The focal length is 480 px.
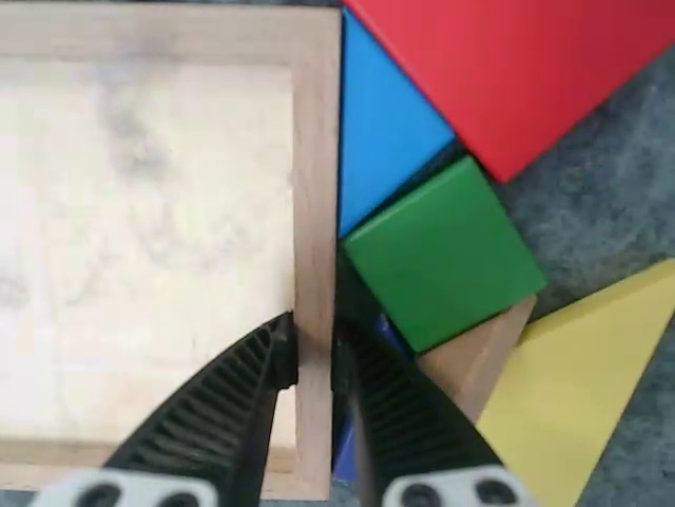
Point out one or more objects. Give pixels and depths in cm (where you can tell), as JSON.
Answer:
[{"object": "red triangle", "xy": [506, 63]}, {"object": "green square", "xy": [443, 255], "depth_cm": 11.7}, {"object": "yellow triangle", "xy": [570, 392], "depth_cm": 13.2}]

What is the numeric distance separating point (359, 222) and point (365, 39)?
4.1 cm

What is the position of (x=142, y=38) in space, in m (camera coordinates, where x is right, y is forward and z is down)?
(-0.042, 0.107, -0.047)

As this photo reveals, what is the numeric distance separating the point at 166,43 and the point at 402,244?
0.071m

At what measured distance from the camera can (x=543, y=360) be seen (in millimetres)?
130

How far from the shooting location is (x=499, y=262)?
0.382 feet

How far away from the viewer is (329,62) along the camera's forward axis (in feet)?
0.347

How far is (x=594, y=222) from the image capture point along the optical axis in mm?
117

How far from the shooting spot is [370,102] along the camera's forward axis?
0.359 ft

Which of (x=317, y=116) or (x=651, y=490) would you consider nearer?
(x=317, y=116)

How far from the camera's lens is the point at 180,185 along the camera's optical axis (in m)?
0.124

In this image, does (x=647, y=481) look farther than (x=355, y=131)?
Yes

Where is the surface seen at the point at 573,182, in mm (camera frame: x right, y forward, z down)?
(57, 115, -16)

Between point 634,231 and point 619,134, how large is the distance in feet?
0.079

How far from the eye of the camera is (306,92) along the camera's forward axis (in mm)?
108

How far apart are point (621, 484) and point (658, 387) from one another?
3.4 cm

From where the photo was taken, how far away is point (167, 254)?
131 millimetres
